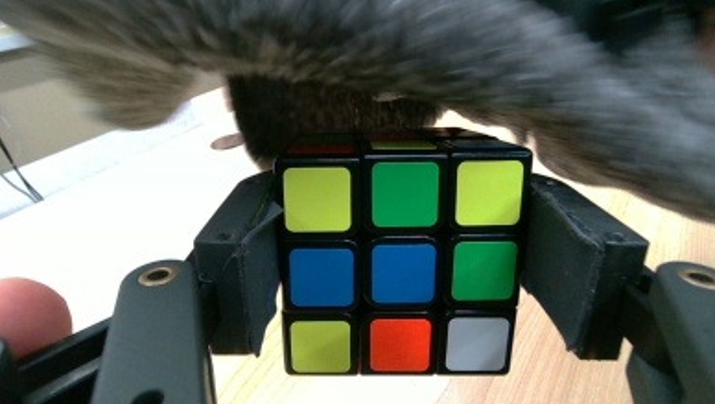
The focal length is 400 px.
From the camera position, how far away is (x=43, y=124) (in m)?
1.317

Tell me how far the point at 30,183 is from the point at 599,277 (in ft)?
5.619

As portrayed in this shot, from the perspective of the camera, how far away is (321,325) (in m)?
0.098

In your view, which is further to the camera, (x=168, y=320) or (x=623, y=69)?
(x=623, y=69)

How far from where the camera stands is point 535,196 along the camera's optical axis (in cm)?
9.0

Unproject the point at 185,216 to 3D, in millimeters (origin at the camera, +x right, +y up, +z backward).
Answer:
(-164, -14, -380)

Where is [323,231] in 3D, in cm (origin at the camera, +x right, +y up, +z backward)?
(-0.8, -0.7, -9.3)

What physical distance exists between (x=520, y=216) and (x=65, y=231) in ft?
1.401

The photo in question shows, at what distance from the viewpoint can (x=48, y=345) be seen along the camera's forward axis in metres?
0.066

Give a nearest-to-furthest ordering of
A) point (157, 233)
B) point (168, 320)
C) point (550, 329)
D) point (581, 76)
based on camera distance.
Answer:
1. point (168, 320)
2. point (581, 76)
3. point (550, 329)
4. point (157, 233)

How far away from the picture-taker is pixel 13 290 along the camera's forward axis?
0.071m

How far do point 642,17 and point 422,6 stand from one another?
55mm

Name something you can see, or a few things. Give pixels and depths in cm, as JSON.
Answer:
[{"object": "cube", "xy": [402, 270], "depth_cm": 9.5}]

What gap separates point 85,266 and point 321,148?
1.081 feet

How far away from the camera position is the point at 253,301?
7.9cm

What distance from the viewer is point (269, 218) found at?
0.087 m

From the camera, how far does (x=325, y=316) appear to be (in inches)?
3.84
